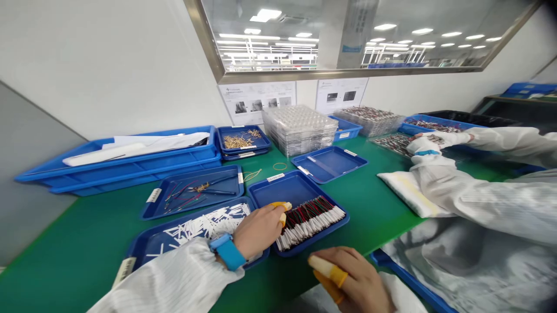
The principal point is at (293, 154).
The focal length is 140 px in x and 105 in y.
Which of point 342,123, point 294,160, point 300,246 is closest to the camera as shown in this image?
point 300,246

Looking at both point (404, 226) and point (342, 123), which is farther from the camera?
point (342, 123)

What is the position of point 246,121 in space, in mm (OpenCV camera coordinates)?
(-213, -194, 618)

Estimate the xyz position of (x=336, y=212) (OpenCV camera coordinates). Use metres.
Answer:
(0.090, 0.164, 0.289)

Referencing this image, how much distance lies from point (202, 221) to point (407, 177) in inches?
20.50

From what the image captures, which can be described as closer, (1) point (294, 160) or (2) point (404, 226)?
(2) point (404, 226)

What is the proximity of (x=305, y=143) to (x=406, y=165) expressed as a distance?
14.06 inches

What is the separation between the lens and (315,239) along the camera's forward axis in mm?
246

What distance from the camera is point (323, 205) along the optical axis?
30.8cm

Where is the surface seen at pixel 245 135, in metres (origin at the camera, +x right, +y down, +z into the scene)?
(-0.197, -0.103, 0.559)

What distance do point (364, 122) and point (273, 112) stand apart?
16.56 inches

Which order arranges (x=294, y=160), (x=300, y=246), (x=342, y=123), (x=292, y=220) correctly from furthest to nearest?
(x=342, y=123) → (x=294, y=160) → (x=292, y=220) → (x=300, y=246)

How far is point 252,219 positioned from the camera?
218 millimetres

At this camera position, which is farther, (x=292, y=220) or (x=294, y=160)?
(x=294, y=160)

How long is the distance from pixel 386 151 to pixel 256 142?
1.660 feet

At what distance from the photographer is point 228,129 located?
0.582 meters

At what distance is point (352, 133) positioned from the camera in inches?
24.76

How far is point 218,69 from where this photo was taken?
0.456m

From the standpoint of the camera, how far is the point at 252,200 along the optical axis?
1.055 feet

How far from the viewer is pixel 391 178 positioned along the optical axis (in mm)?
372

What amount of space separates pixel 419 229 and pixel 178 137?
0.958m

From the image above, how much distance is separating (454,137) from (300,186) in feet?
1.843

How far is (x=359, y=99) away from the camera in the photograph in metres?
0.773
